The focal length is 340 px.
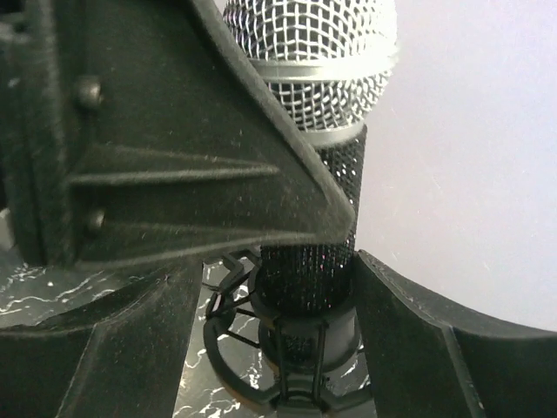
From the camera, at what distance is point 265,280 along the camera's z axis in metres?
0.143

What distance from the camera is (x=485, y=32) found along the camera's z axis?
337mm

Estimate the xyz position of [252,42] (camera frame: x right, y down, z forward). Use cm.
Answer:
(-0.7, -4.4, 8.7)

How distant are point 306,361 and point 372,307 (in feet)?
0.141

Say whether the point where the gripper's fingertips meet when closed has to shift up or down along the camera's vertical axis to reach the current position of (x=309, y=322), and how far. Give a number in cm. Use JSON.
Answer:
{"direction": "down", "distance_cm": 2.4}

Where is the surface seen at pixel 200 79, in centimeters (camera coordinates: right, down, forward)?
(-1.8, -3.0, 7.7)

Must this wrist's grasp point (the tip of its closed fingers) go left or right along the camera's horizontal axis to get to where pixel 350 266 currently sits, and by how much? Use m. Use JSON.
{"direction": "right", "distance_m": 0.030}

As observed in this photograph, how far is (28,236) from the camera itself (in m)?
0.074

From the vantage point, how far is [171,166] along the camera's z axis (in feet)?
0.268

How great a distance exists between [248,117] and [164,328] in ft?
0.215

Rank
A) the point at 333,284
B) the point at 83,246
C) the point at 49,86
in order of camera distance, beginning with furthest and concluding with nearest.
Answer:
1. the point at 333,284
2. the point at 83,246
3. the point at 49,86

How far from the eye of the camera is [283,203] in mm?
94

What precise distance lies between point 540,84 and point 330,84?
34.7 cm

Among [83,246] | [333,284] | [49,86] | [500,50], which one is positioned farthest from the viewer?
[500,50]

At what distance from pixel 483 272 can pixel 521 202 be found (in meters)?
0.123

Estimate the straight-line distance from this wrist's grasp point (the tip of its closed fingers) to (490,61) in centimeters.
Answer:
34.2

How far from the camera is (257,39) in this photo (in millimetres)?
87

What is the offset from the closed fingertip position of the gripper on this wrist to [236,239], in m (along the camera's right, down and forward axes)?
(-0.010, -0.013, -0.056)

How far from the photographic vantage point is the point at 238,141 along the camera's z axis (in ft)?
0.276

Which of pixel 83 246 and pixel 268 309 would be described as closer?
pixel 83 246

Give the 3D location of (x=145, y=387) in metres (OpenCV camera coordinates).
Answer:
(-0.034, 0.045, 0.087)

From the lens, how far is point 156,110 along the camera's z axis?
0.257ft

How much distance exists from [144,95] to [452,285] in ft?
1.795

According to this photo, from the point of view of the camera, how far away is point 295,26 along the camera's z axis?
0.083 meters

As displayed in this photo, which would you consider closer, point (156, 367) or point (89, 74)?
point (89, 74)

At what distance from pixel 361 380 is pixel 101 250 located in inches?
24.87

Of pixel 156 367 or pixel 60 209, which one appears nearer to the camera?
pixel 60 209
